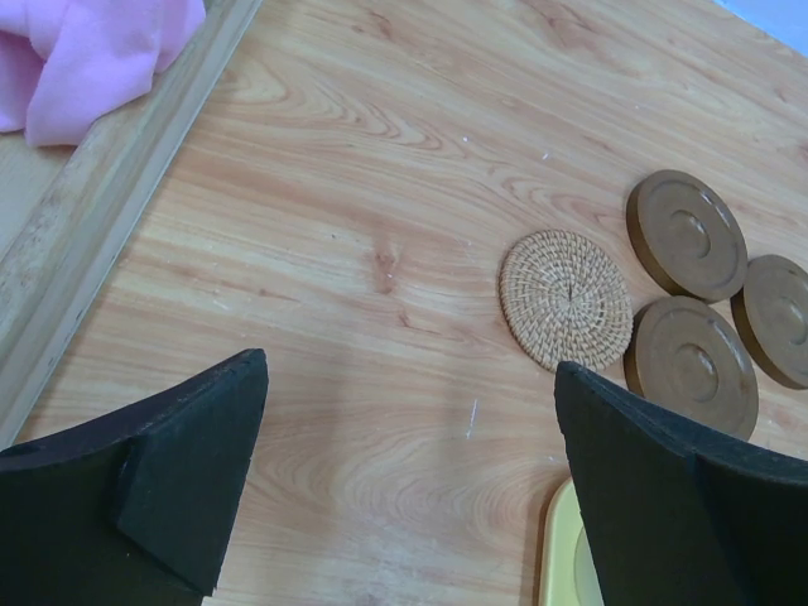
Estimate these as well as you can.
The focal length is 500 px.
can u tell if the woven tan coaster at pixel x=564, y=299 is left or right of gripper That's right.
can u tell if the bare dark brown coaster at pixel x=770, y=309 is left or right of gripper That's right.
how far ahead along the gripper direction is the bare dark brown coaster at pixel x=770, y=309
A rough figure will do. 17 cm or so.
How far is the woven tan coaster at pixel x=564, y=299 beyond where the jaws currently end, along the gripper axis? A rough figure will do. 13 cm forward.
